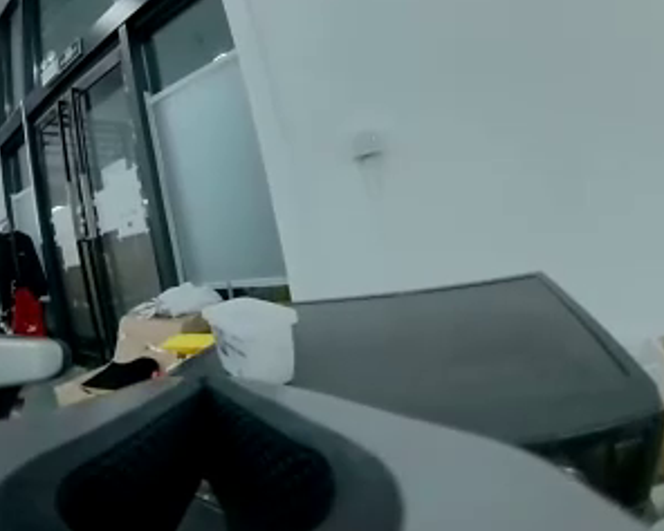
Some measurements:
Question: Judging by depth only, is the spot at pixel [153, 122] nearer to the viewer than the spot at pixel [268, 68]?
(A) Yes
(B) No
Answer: B

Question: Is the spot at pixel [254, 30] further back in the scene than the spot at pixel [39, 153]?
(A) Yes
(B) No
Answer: B

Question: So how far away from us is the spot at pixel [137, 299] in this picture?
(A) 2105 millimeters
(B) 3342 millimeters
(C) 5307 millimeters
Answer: A

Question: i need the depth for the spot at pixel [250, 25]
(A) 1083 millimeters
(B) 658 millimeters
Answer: A

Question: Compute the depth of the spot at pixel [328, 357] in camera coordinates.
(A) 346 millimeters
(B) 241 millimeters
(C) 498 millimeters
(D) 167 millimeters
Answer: C

